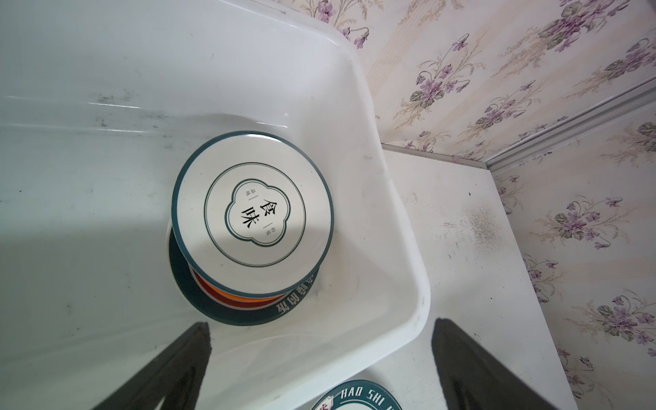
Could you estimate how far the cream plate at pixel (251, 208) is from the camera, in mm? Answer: 267mm
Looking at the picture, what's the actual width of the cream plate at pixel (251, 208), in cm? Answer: 17.9cm
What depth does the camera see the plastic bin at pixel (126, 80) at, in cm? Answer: 24.4cm
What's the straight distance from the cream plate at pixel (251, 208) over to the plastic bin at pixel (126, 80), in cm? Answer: 18.1cm
